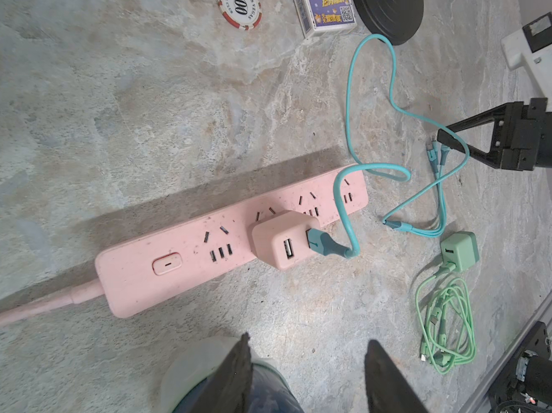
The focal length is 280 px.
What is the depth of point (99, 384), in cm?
18.8
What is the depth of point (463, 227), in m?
0.41
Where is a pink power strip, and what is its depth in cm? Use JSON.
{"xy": [164, 263], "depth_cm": 18.4}
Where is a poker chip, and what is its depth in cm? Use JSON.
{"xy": [239, 3], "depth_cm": 24.4}
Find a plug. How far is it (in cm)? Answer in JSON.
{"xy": [280, 242], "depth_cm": 17.9}
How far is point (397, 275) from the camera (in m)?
0.34
